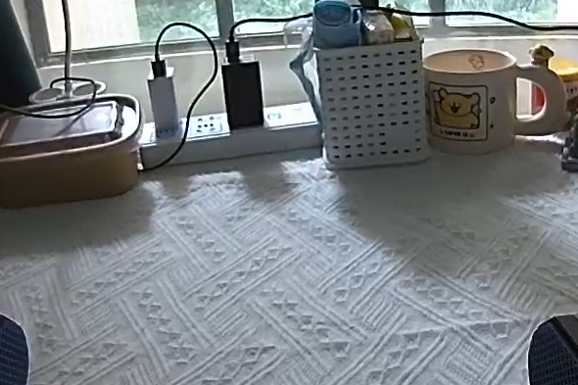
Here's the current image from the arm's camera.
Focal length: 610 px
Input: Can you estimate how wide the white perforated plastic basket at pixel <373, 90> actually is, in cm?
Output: My estimate is 9.0 centimetres.
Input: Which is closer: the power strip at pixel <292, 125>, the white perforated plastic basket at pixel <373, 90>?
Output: The white perforated plastic basket is the nearer one.
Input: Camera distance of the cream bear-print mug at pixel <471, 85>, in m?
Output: 0.516 metres from the camera.
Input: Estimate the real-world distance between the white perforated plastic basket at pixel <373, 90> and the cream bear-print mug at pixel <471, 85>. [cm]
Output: ~9.0 centimetres
